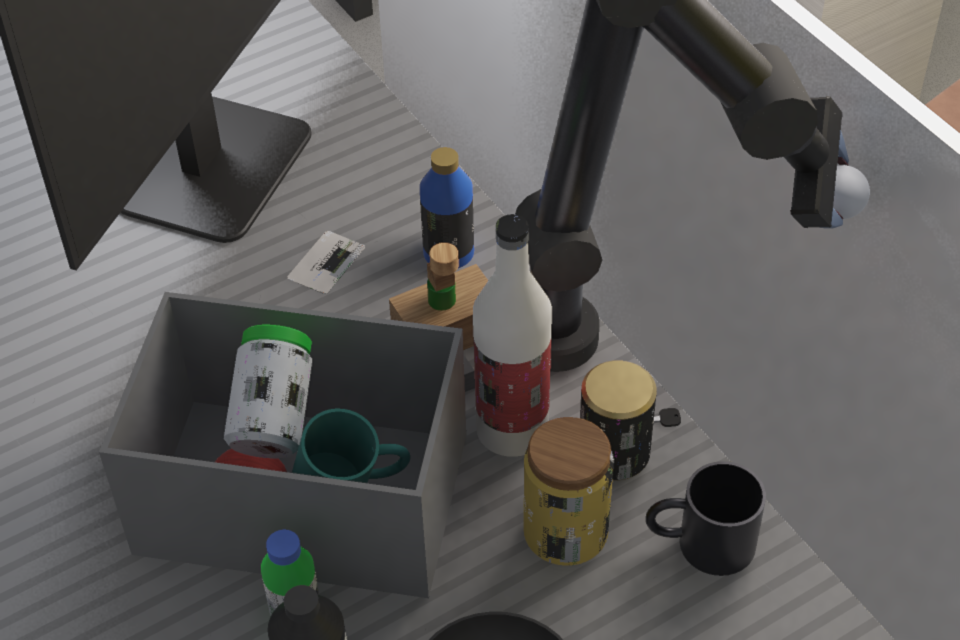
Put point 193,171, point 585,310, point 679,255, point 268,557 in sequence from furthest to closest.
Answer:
point 679,255 > point 193,171 > point 585,310 > point 268,557

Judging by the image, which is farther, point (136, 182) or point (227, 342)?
point (136, 182)

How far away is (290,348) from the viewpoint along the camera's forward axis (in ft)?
5.054

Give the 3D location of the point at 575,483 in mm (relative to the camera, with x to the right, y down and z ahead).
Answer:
(87, 150, 1502)

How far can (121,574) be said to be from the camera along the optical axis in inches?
63.30

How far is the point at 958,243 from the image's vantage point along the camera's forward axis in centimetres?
166.6

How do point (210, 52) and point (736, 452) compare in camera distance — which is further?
point (736, 452)

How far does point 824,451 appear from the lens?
208.1 cm

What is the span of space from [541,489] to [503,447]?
170mm

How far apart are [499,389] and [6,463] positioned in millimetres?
523

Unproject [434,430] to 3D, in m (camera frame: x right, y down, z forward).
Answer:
(-0.042, 0.101, 1.505)

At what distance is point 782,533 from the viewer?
1627mm

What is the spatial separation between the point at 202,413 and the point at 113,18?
16.46 inches

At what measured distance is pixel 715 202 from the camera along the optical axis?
2.054 m

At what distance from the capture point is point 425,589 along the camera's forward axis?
1.573 meters

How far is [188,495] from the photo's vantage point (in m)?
1.523

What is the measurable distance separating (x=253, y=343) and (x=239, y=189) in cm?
45.0
